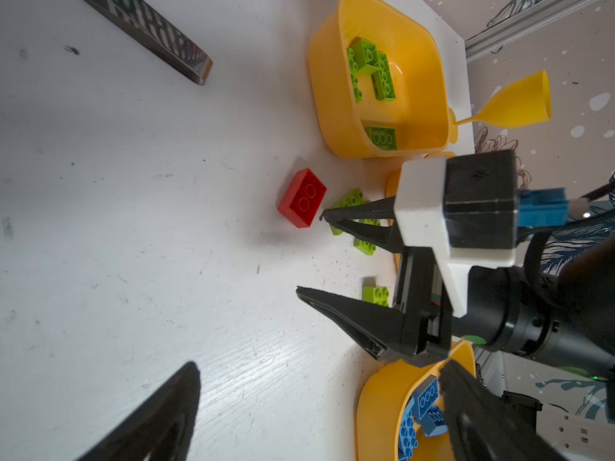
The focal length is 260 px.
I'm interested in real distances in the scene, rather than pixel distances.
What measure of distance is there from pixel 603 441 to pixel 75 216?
0.620 metres

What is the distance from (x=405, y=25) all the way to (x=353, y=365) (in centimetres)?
41.8

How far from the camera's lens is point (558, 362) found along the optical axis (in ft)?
0.515

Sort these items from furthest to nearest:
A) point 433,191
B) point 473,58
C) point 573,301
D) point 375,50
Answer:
point 473,58, point 375,50, point 573,301, point 433,191

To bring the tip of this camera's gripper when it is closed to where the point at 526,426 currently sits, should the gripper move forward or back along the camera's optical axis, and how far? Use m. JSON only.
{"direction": "back", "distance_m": 0.032}

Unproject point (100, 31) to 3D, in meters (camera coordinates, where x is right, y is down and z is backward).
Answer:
(-0.140, -0.127, -0.181)

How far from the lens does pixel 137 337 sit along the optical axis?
18.8 centimetres

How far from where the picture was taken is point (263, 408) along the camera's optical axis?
0.247m

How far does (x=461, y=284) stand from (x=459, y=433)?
71mm

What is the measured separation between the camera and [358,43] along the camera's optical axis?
0.329 metres

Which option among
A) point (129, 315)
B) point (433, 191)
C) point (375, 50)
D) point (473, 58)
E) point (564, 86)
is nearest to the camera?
point (433, 191)

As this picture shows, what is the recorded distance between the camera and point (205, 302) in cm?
21.8

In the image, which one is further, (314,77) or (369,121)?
(369,121)

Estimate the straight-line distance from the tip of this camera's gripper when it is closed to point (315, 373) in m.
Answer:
0.216

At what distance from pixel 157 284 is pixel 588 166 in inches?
32.84

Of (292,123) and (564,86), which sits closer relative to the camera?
(292,123)

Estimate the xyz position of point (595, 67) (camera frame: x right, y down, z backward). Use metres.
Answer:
(0.622, -0.329, -0.521)

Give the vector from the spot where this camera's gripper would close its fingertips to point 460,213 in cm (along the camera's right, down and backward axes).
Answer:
(5.7, -5.5, -0.4)

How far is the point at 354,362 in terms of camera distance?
32.9 centimetres

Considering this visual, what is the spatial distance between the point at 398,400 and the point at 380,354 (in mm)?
153

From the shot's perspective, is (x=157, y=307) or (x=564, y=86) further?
(x=564, y=86)

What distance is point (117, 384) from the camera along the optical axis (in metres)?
0.181

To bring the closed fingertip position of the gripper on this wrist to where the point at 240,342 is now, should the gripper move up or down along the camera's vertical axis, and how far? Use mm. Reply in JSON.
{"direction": "down", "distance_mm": 44}

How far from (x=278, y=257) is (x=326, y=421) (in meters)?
0.186

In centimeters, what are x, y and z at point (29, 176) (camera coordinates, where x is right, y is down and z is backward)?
(-16.1, -2.9, -15.8)

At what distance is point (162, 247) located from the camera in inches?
7.86

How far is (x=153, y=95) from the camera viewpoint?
199mm
